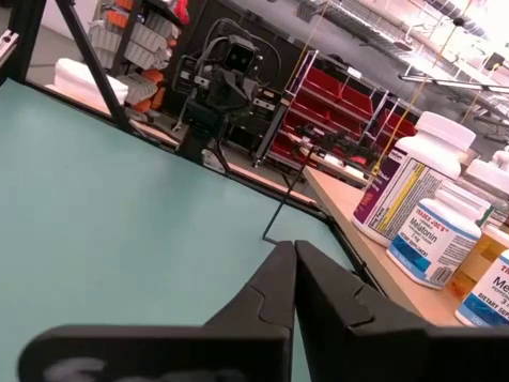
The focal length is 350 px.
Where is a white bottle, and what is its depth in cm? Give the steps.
Position in the image: (438, 235)
Endpoints: (409, 276), (467, 192)
Size in the image = sqrt((467 - 409)**2 + (276 - 192)**2) = 102 px
Physical size ~ 8.0 cm
Distance from the camera = focal length * physical size / size in the image = 350 * 8.0 / 102 = 27.5 cm
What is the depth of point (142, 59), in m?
2.59
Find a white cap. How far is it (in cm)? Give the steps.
Position in the image: (433, 123)
Endpoints: (419, 117), (471, 142)
Size in the image = sqrt((471 - 419)**2 + (142 - 117)**2) = 58 px
Physical size ~ 5.0 cm
Distance from the camera = focal length * physical size / size in the image = 350 * 5.0 / 58 = 30.2 cm
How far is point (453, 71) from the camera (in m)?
4.54
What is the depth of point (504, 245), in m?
0.27
